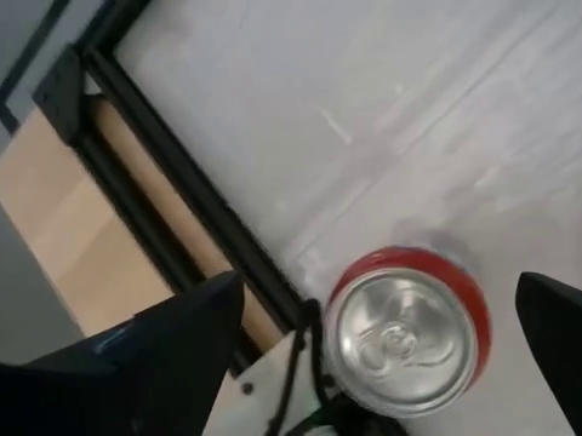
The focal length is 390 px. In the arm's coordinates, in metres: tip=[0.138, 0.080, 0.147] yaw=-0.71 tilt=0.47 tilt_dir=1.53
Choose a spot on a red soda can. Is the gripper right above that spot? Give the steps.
Red soda can: pixel (408, 337)
Going straight down, the gripper lands at: (392, 274)
Offset right in the image ≈ 0.006 m
Offset up in the image ≈ -0.022 m
Image right, in the arm's axes = (cos(yaw), sin(yaw)) = (cos(-0.71), sin(-0.71)) = (0.758, -0.652)
Image up, in the arm's axes = (-sin(yaw), cos(yaw)) = (0.652, 0.758)
Move = offset right * image right + offset up * image up = 0.006 * (0.758, -0.652) + (-0.022) * (0.652, 0.758) = (-0.010, -0.021) m
Target = tip + move = (0.138, 0.080) + (-0.010, -0.021) = (0.128, 0.059) m
Length of the move = sqrt((-0.010)^2 + (-0.021)^2) = 0.023 m
Lined up (within 0.02 m)? 0.023 >= 0.02, so no
